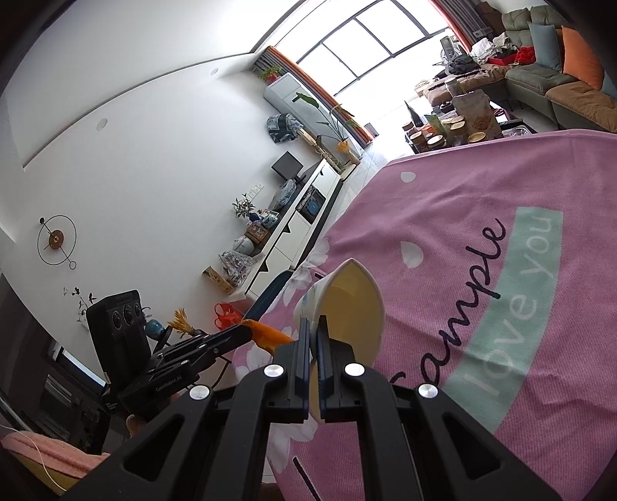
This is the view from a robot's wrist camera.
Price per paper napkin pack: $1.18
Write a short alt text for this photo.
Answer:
A tilted view of a bright living room, with a pink floral tablecloth and black gripper parts in the foreground.
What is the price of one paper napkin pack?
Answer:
One paper napkin pack costs $1.18.
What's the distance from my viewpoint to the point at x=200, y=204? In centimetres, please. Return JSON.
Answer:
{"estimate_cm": 192.9}
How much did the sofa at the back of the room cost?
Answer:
Can't tell from the photo
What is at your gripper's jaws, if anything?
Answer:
A pale, rounded, cup-like object
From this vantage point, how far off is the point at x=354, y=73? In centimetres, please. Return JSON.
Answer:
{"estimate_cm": 346.6}
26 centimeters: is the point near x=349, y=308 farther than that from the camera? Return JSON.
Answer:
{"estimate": false}
